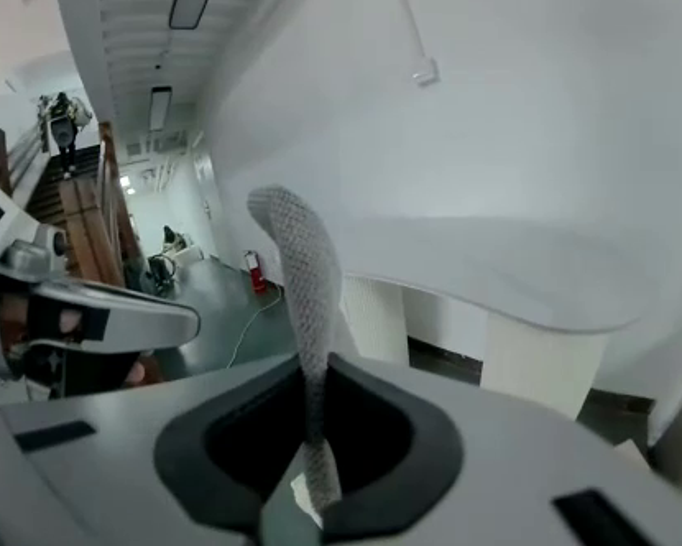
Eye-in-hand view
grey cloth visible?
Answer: Yes.
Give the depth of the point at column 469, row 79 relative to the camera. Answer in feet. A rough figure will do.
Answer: 2
